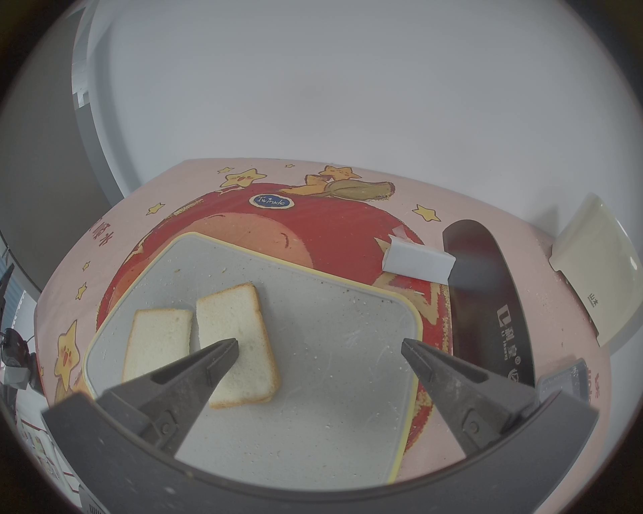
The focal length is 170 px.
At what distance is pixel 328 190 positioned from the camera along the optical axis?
0.250m

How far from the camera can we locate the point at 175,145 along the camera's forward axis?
38.1 cm

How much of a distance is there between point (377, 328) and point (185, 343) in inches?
5.21

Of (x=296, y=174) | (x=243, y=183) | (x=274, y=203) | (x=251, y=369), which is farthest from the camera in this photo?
(x=296, y=174)

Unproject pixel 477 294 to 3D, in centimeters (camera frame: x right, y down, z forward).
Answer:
(10.6, 2.6, 9.1)

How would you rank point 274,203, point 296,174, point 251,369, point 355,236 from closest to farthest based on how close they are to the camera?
point 251,369, point 355,236, point 274,203, point 296,174

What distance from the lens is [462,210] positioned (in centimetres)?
23.7

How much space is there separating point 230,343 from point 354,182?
0.276m

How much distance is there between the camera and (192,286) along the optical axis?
12.9 centimetres

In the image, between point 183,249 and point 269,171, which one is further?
point 269,171

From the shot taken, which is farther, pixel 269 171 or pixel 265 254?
pixel 269 171

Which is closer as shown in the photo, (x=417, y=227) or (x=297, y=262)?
(x=297, y=262)

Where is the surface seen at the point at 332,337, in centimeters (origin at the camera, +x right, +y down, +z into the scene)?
(0.8, 5.3, 10.9)

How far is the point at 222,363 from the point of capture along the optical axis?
0.249 ft

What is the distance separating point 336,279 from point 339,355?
2.34 inches

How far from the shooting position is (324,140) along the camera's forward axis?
0.303 metres

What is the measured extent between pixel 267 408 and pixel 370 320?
0.285 ft

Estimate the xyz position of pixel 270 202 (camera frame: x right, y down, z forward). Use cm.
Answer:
(-6.7, -7.2, 22.3)

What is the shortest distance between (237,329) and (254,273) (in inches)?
2.00

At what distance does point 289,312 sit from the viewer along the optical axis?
0.120m

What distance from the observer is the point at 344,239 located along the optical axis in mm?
177

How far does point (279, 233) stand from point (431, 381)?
0.172 m

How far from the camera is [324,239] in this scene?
0.576ft
